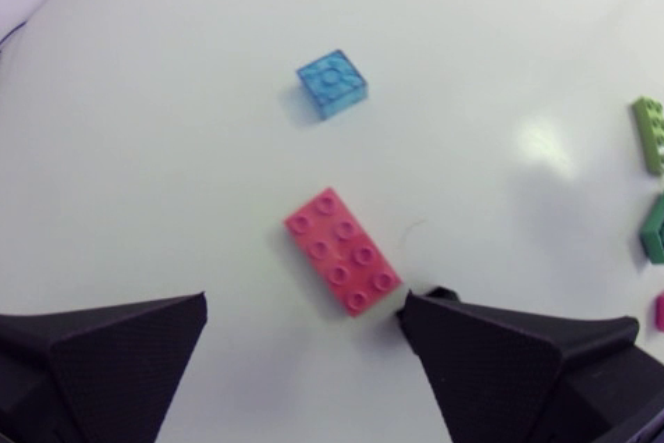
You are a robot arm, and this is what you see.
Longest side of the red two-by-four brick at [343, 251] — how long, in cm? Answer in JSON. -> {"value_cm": 6.1}
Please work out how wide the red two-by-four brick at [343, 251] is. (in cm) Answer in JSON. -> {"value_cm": 3.2}
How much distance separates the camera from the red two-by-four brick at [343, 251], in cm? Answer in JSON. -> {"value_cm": 15.4}
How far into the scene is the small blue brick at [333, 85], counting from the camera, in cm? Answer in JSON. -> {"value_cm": 16.8}
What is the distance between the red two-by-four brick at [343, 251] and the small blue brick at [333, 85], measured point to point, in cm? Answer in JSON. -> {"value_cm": 9.3}
